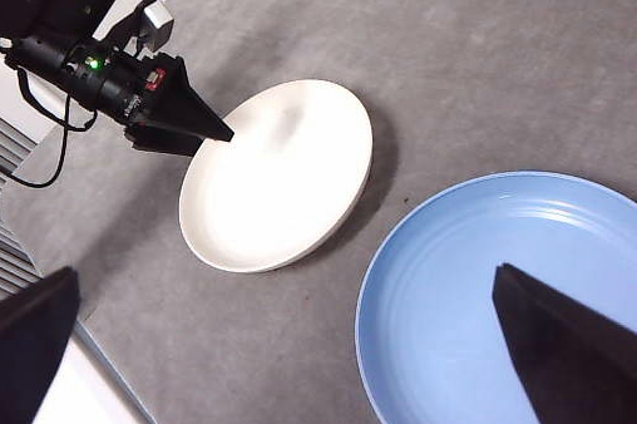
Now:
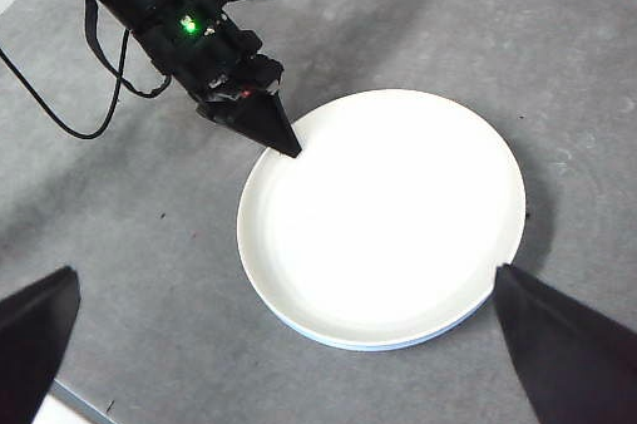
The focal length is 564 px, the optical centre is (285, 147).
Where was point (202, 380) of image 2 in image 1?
out of view
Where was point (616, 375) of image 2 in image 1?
on the gripper
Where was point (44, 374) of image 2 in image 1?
on the gripper
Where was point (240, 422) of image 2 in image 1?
out of view
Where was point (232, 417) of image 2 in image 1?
out of view
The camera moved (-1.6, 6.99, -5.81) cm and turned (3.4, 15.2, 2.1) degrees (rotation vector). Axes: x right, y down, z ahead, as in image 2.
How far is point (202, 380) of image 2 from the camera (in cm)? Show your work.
In image 1: out of view, so can't triangulate
Depth by eye ~ 40.4 cm
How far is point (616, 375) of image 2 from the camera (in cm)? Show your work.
In image 1: it moves with the camera, so can't triangulate
Depth by eye ~ 8.2 cm
